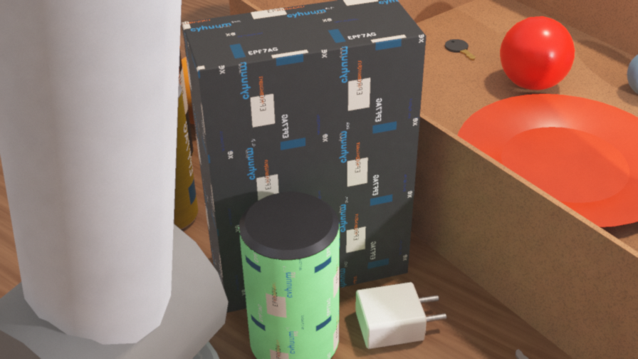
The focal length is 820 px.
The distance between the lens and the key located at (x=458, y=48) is 94.3 cm.
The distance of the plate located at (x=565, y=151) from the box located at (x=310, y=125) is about 33.7 cm.
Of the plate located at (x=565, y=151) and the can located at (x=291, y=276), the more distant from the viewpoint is the plate.
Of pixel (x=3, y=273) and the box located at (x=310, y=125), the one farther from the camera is pixel (x=3, y=273).
